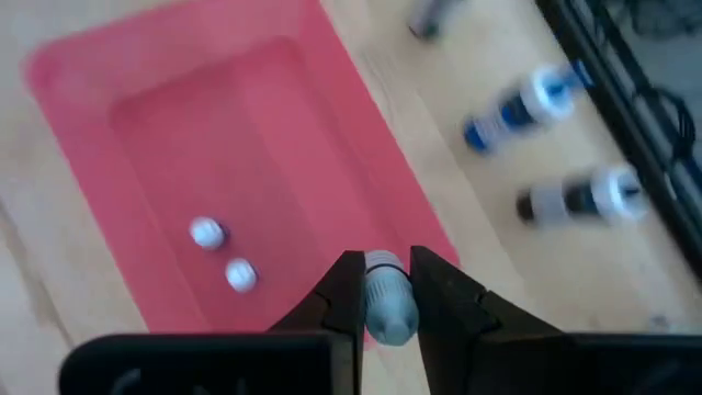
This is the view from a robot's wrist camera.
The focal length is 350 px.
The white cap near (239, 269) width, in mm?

20 mm

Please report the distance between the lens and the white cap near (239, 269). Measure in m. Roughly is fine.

0.26 m

